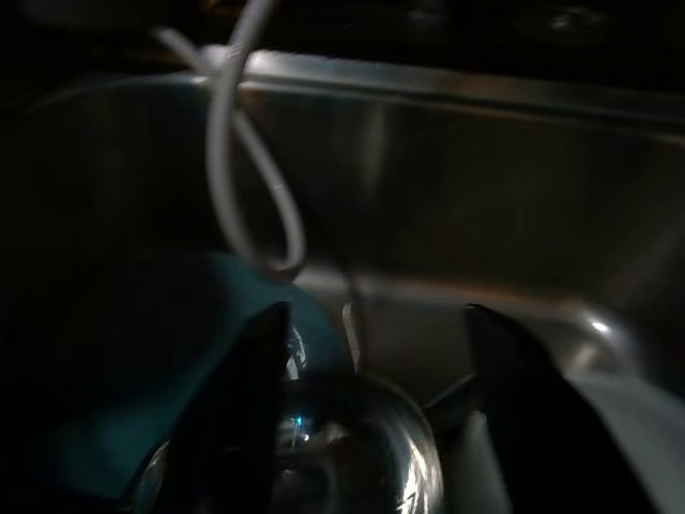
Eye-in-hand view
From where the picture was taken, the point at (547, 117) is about 30 centimetres away.
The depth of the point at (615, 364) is 34 centimetres.
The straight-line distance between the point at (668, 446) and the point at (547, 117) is 23 centimetres.
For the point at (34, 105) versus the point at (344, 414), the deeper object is the point at (34, 105).
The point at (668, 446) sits 28 centimetres from the camera.
